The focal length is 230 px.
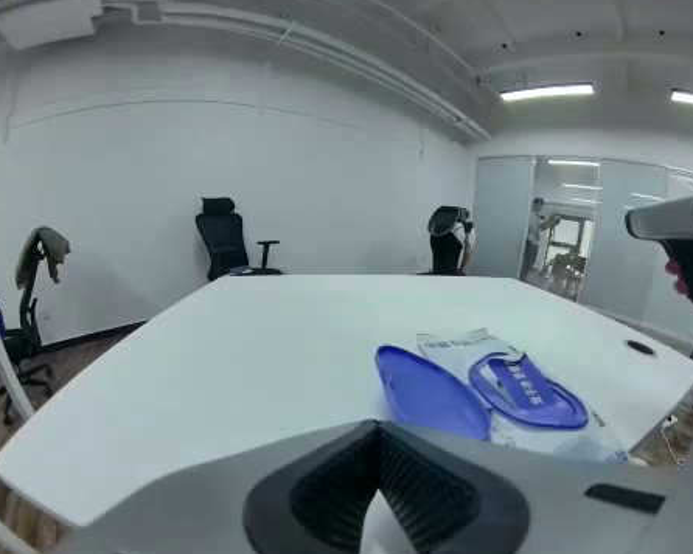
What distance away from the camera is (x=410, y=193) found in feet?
11.328

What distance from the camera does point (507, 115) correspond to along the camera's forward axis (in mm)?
3260

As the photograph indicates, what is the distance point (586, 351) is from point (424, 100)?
3608 mm

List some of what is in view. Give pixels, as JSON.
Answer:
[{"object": "pack", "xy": [525, 393]}]

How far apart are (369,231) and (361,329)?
2.968 meters

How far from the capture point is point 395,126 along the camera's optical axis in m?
3.069

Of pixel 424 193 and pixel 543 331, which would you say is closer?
pixel 543 331

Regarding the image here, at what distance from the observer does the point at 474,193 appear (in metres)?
4.028

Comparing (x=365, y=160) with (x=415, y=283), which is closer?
(x=415, y=283)

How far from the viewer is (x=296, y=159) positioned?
244.6cm

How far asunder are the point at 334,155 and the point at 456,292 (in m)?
2.652

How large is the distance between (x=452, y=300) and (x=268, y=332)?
36.5 centimetres

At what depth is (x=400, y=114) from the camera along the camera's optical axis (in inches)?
120.83

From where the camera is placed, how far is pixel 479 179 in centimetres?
391.0

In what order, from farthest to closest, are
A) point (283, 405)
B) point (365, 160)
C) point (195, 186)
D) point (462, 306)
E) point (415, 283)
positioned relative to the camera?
point (365, 160)
point (195, 186)
point (415, 283)
point (462, 306)
point (283, 405)

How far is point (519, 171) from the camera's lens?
3282 millimetres

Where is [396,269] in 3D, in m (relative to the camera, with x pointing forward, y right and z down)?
(3.613, 0.783, -0.132)

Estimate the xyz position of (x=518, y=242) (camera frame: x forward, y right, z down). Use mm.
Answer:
(3465, 2947, -683)
